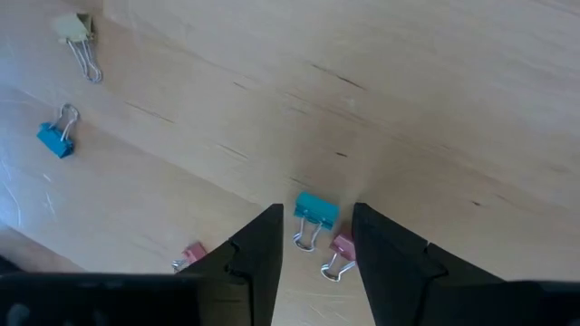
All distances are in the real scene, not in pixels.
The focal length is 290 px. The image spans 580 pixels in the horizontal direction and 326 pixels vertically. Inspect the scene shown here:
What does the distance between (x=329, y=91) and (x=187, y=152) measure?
58 mm

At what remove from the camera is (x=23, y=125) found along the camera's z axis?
13.3cm

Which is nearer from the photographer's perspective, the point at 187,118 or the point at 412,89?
the point at 412,89

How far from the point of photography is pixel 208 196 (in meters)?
0.115

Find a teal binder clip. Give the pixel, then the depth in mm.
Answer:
(315, 213), 100 mm

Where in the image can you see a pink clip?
(340, 249)

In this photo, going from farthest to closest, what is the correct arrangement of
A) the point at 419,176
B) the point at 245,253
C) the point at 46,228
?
1. the point at 46,228
2. the point at 419,176
3. the point at 245,253

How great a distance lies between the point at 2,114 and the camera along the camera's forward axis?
13.4cm

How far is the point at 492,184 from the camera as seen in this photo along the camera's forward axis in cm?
8.2

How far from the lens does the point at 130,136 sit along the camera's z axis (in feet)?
0.379

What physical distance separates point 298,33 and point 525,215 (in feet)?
0.270

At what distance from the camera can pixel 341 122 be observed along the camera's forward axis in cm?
8.8

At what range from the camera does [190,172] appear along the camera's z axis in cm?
11.3

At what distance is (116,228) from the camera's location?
0.140 metres

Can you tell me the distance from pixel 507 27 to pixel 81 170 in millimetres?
164

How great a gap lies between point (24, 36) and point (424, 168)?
154 millimetres

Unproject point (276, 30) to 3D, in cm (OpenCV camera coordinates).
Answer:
(-0.5, -3.9, 8.4)

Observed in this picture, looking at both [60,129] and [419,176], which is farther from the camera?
[60,129]

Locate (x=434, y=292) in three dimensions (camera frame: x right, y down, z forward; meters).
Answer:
(0.028, 0.025, 0.057)
